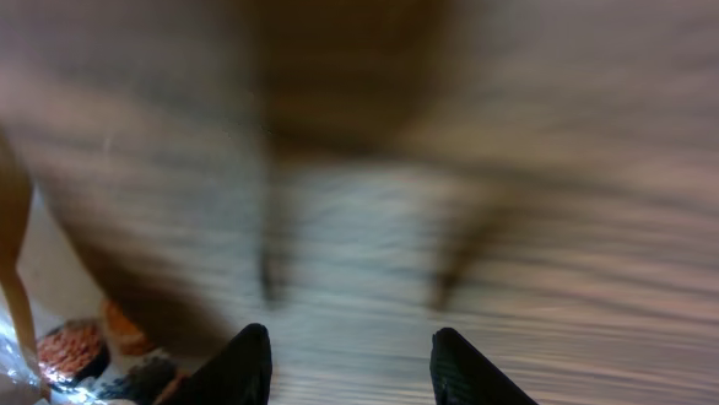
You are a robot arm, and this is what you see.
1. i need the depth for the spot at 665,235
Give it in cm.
8.9
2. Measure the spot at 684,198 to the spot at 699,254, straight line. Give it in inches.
0.8
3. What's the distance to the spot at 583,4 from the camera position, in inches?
2.5
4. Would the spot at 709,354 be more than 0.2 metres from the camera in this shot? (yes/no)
No
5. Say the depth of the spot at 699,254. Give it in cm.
9.3
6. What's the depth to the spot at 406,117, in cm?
7.3
